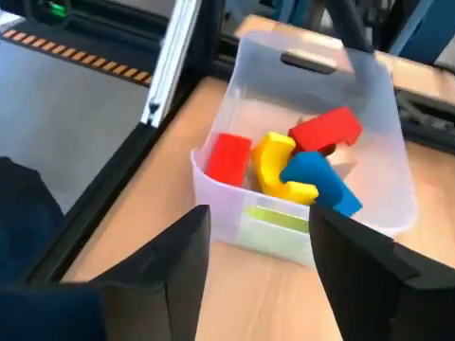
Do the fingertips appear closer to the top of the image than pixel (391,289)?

yes

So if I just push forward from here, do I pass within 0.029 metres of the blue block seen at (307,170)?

no

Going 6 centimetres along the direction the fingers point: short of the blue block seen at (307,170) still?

yes

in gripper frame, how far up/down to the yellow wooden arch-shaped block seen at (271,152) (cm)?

down by 2.1 centimetres

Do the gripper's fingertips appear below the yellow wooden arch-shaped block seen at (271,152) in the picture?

yes

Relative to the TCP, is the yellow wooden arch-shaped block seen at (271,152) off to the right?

yes

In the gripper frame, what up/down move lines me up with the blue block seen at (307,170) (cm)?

down by 3.1 centimetres

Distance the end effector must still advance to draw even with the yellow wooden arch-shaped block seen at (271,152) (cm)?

about 15.1 centimetres

